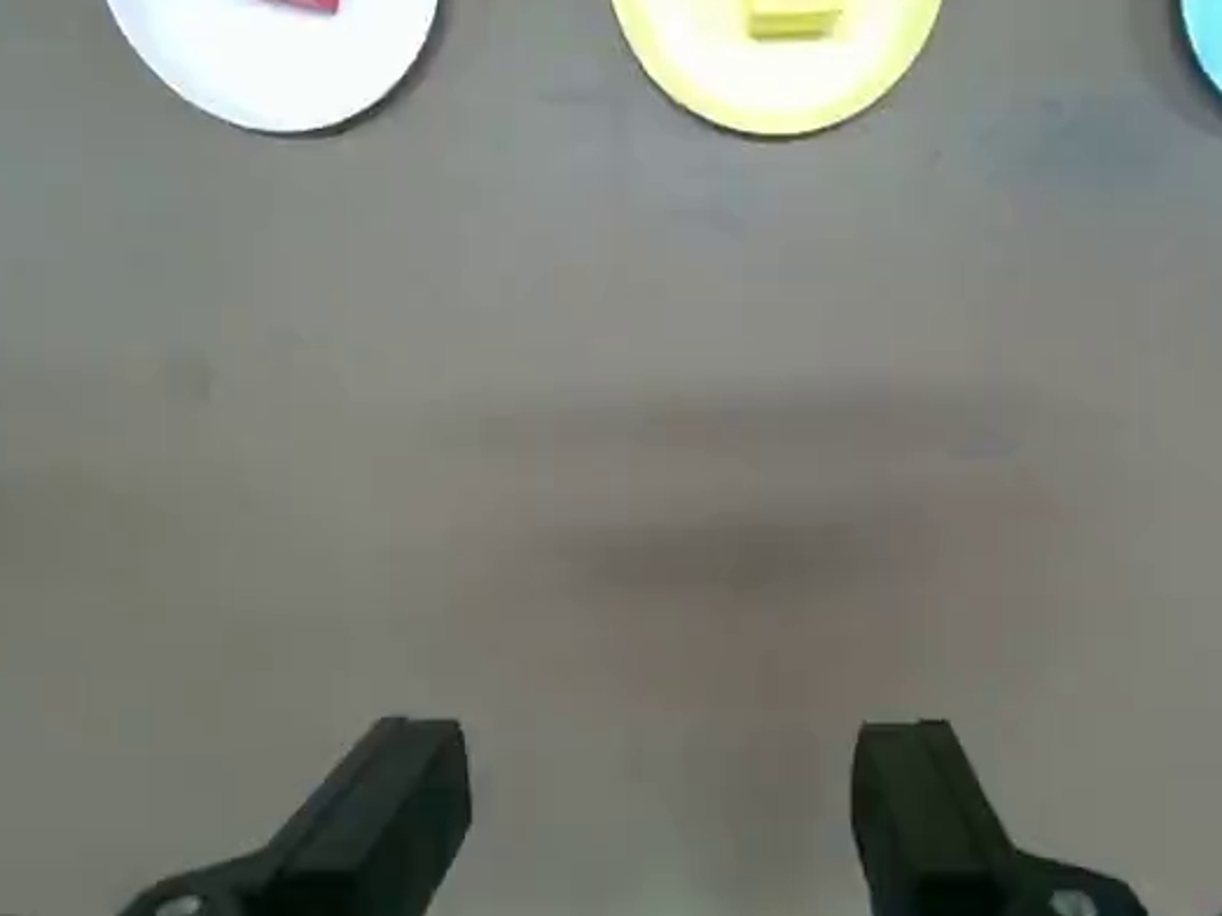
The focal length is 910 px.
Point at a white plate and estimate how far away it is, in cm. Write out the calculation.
Location: (267, 66)
Endpoints: (110, 9), (435, 9)
Size in the image = 435 - 110 = 325 px
Physical size ≈ 17.6 cm
Depth = focal length × physical size / size in the image = 910 × 17.6 / 325 = 49.3 cm
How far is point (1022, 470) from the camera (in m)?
0.574
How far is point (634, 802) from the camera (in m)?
0.626
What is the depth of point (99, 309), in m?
0.538
